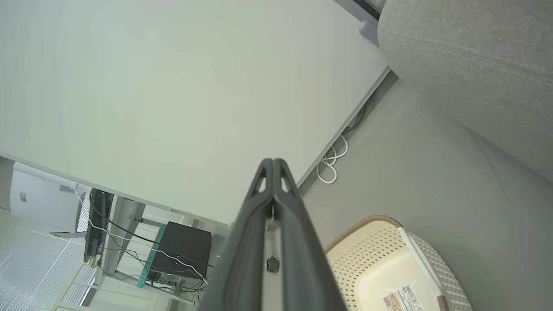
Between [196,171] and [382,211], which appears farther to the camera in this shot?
[196,171]

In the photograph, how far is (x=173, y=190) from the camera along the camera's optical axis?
0.87 meters

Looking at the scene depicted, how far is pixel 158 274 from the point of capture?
1626mm

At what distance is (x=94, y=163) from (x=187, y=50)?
0.56m

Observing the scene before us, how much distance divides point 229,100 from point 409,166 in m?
0.58

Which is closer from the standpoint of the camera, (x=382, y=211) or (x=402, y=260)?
(x=402, y=260)

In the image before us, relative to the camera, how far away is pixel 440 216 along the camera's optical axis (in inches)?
18.15

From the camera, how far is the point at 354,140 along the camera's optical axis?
81.9cm

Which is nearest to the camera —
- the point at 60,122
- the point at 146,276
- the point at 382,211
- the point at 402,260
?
the point at 402,260

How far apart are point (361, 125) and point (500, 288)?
0.60 m

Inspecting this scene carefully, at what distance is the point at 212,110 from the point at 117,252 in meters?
1.19

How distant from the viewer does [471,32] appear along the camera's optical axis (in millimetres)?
190

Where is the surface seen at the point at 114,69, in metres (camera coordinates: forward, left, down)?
(0.613, 0.475, -0.251)

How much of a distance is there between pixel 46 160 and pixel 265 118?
2.705 feet

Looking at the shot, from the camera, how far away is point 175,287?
70.94 inches

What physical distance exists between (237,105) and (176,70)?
20.9 cm

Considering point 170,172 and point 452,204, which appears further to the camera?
point 170,172

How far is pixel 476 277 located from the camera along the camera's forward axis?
365mm

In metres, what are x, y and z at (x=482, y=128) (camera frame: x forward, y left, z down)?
(0.265, -0.273, -0.033)

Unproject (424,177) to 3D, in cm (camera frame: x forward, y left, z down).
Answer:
(52.9, -38.2, 6.1)

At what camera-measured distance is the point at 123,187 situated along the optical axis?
84.0 cm

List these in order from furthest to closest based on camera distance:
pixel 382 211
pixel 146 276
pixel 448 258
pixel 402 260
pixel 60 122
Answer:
pixel 146 276, pixel 60 122, pixel 382 211, pixel 402 260, pixel 448 258

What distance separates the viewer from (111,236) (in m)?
1.10
